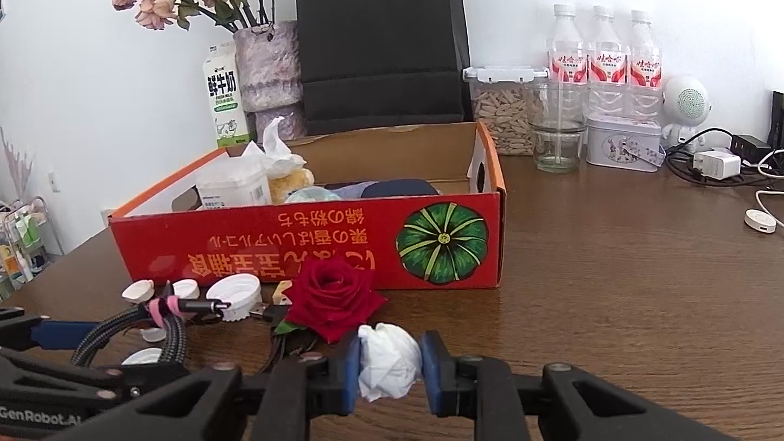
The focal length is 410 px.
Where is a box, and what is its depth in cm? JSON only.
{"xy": [383, 235], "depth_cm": 26.3}
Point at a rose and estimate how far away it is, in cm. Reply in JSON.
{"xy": [335, 299], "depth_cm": 23.2}
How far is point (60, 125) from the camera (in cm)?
105.8
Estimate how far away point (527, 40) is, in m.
0.56
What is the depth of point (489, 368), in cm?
9.1
